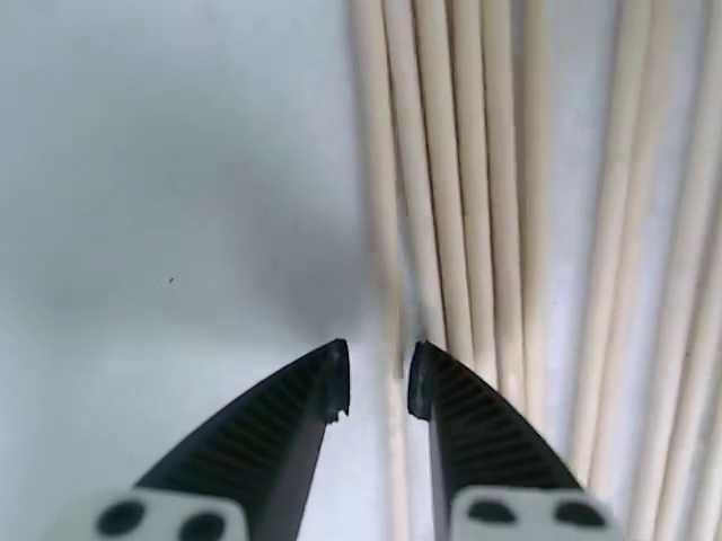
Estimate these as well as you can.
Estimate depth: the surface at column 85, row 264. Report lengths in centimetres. 13.4 cm.
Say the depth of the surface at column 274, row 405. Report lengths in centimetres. 10.4 cm.
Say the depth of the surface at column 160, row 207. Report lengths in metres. 0.132 m.
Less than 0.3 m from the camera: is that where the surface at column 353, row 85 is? Yes.
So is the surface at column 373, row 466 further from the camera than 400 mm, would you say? No.
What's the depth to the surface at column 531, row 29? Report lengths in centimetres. 12.4 cm.
